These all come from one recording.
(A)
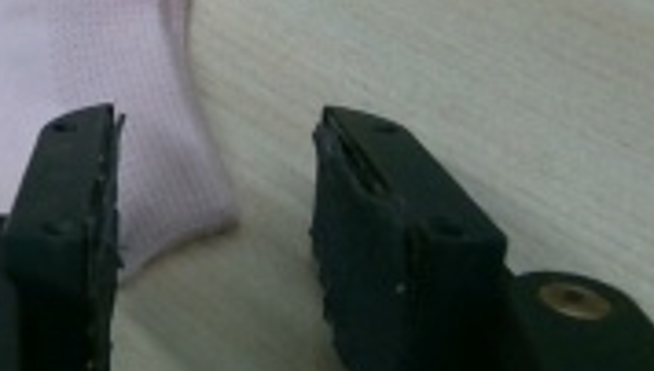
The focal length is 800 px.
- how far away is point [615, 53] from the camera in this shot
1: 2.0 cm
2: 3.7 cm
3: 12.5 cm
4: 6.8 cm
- 3
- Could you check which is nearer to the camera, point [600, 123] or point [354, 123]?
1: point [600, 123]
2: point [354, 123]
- 2
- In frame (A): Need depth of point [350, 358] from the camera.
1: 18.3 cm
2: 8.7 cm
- 2
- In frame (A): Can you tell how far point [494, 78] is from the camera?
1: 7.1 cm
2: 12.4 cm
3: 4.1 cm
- 2
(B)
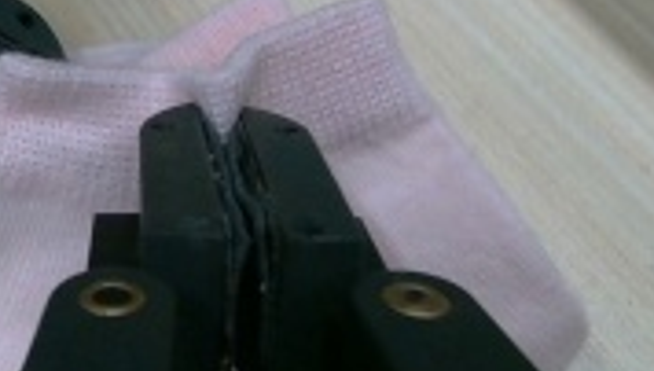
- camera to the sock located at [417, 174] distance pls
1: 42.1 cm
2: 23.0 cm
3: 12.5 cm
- 3
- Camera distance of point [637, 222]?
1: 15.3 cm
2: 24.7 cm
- 1
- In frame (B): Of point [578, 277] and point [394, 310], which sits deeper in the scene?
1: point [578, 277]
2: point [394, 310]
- 1
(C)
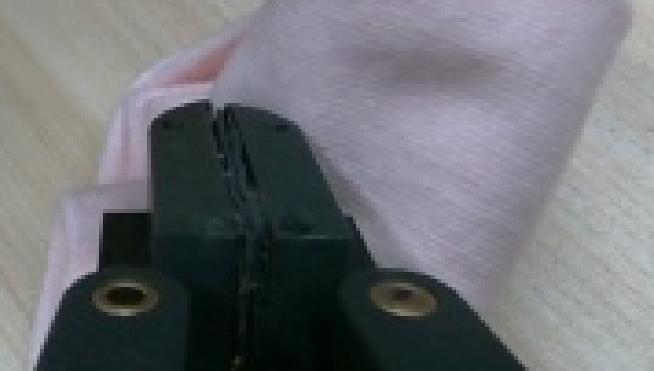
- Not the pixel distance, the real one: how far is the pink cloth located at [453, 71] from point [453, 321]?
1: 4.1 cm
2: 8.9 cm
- 1
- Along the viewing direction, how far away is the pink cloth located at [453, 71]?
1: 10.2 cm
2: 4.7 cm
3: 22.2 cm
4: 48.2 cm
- 1
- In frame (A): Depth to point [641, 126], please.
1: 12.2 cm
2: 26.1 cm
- 1
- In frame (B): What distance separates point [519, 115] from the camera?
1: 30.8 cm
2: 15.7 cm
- 2
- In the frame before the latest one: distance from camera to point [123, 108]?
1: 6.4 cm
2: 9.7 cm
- 2
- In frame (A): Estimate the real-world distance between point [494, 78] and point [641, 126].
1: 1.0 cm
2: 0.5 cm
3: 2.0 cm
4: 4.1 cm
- 3
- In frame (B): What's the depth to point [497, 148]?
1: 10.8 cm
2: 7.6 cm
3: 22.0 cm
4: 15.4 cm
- 4
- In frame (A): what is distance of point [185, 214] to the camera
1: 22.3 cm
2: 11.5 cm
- 2
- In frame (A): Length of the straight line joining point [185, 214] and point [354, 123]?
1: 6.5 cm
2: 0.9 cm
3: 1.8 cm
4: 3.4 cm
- 4
